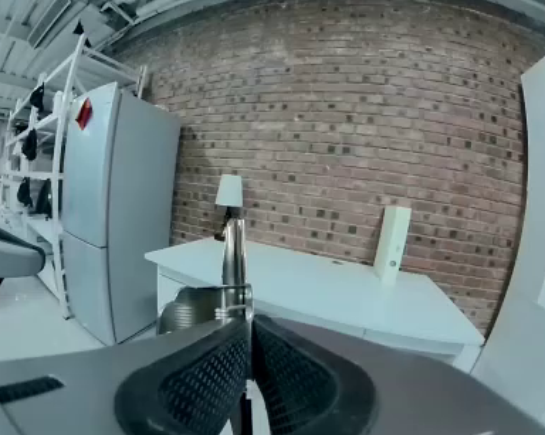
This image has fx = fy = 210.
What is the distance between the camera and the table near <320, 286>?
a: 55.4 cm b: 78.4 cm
b
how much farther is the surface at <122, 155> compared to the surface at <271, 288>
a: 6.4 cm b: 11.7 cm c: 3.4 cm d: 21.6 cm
d
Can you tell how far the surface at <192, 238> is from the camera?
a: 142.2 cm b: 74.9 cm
a
